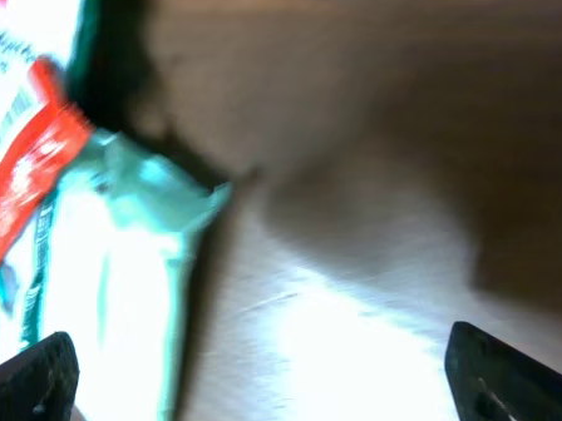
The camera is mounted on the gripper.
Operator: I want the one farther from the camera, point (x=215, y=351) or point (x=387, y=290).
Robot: point (x=215, y=351)
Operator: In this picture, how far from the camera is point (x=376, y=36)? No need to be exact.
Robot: 114mm
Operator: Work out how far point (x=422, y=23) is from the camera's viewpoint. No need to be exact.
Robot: 109mm
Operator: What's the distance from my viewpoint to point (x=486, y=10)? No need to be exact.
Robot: 103mm
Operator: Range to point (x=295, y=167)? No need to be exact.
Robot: 129mm
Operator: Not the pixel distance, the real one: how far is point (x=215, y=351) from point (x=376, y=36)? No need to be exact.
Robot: 120mm
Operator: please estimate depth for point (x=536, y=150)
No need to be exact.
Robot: 103mm
